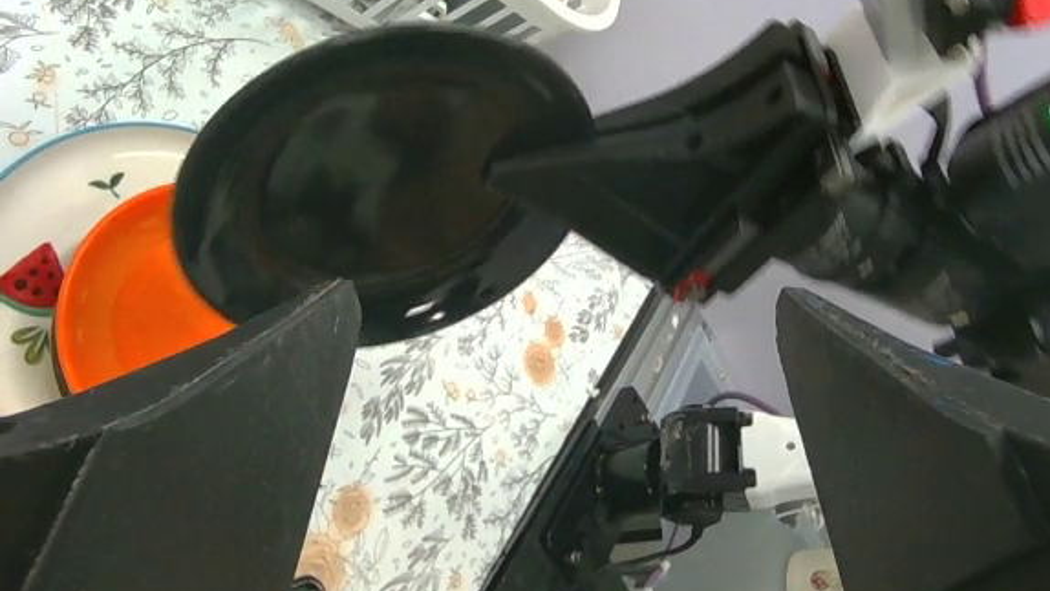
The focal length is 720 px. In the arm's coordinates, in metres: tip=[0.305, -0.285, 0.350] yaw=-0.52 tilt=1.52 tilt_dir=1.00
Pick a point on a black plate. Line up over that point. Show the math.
Black plate: pixel (339, 169)
Going straight down, the gripper lands at: (15, 520)
Error right in the picture ≈ -0.007 m (measured in the arm's xy plane; from this camera angle, the point appears right of the landing spot)
Error up in the picture ≈ 0.079 m
Picture right, in the arm's axes = (cos(yaw), sin(yaw)) = (cos(-0.52), sin(-0.52)) = (0.868, -0.497)
Picture up, in the arm's axes = (-sin(yaw), cos(yaw)) = (0.497, 0.868)
Move = error right * picture right + error up * picture up = -0.007 * (0.868, -0.497) + 0.079 * (0.497, 0.868) = (0.033, 0.072) m
New position = tip + move = (0.305, -0.285) + (0.033, 0.072) = (0.338, -0.213) m
Distance to move = sqrt(0.033^2 + 0.072^2) = 0.079 m
Already lined up (within 0.02 m)? 0.079 >= 0.02, so no
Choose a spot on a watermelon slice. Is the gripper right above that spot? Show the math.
Watermelon slice: pixel (30, 284)
Going straight down, the gripper lands at: (15, 520)
Error right in the picture ≈ -0.041 m (measured in the arm's xy plane; from this camera angle, the point appears right of the landing spot)
Error up in the picture ≈ 0.095 m
Picture right, in the arm's axes = (cos(yaw), sin(yaw)) = (cos(-0.52), sin(-0.52)) = (0.868, -0.497)
Picture up, in the arm's axes = (-sin(yaw), cos(yaw)) = (0.497, 0.868)
Move = error right * picture right + error up * picture up = -0.041 * (0.868, -0.497) + 0.095 * (0.497, 0.868) = (0.012, 0.103) m
New position = tip + move = (0.305, -0.285) + (0.012, 0.103) = (0.317, -0.182) m
Distance to move = sqrt(0.012^2 + 0.103^2) = 0.104 m
Lined up (within 0.02 m)? 0.104 >= 0.02, so no
